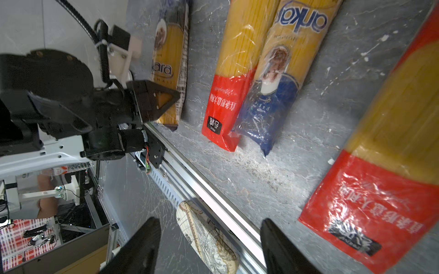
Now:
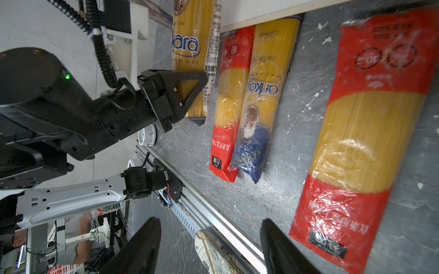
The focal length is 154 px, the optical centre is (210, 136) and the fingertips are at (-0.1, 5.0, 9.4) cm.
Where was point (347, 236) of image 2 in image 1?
[388, 233]
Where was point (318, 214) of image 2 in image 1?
[352, 202]
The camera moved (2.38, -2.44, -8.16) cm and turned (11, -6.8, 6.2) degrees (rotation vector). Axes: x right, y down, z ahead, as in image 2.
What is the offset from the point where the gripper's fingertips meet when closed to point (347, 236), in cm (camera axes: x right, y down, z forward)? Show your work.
In image 1: (388, 233)
Lens distortion: small
Corrected for the turn = (388, 233) rotated by (-11, 6.8, -6.2) degrees = (491, 276)
Parallax in x = 491 − 347 = 144 px
Pixels from centre = 491 − 210 = 281 px
Depth = (focal length × move right − pixels from centre × move ahead) ÷ parallax = (154 × 2.38 − 281 × (-8.16)) ÷ 144 = (366.52 − (-2292.96)) ÷ 144 = 2659.48 ÷ 144 = 18.5 cm
Right of the camera ≈ 16.6 cm
Down from the camera ≈ 11.2 cm
Offset = (right, down, depth) − fingertips = (16.6, 11.2, 18.5) − (-0.1, 5.0, 9.4) = (16.7, 6.2, 9.1) cm
Between the fingers? no
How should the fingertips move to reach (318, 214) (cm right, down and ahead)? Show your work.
In image 1: (352, 202)
Lens distortion: small
Corrected for the turn = (352, 202) rotated by (-11, 6.8, -6.2) degrees = (420, 232)
Parallax in x = 420 − 318 = 102 px
Pixels from centre = 420 − 210 = 210 px
Depth = (focal length × move right − pixels from centre × move ahead) ÷ parallax = (154 × 2.38 − 210 × (-8.16)) ÷ 102 = (366.52 − (-1713.6)) ÷ 102 = 2080.12 ÷ 102 = 20.4 cm
Right of the camera ≈ 14.5 cm
Down from the camera ≈ 9.6 cm
Offset = (right, down, depth) − fingertips = (14.5, 9.6, 20.4) − (-0.1, 5.0, 9.4) = (14.6, 4.6, 11.0) cm
Between the fingers? no
